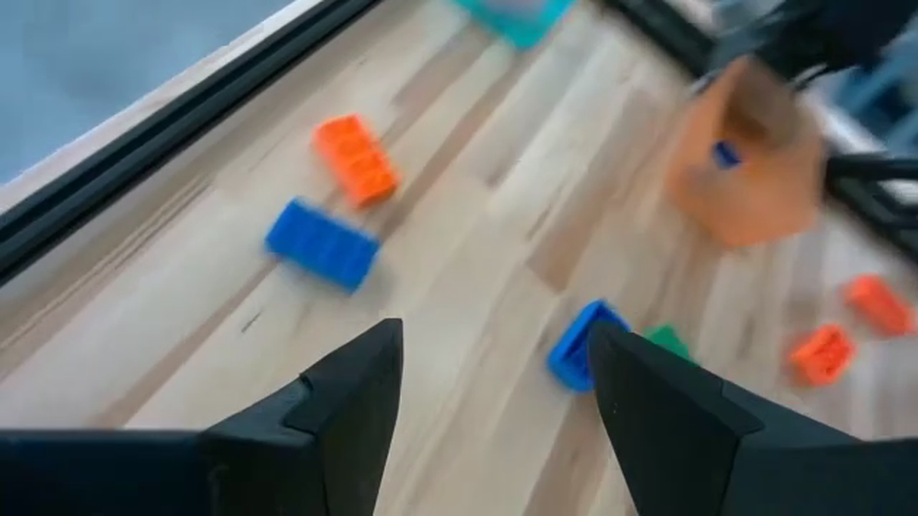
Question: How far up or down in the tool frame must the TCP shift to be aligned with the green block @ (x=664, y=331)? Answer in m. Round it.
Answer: It's 0.12 m down.

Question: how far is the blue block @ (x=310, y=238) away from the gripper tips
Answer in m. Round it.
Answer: It's 0.21 m.

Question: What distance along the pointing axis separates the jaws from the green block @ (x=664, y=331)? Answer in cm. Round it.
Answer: About 22 cm, forward only.

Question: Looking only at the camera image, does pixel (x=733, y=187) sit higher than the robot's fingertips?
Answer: Yes.

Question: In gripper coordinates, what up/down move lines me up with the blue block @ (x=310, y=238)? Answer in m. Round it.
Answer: Move 0.03 m down.

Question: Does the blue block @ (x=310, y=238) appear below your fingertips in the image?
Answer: No.

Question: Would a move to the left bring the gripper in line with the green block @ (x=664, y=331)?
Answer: No.

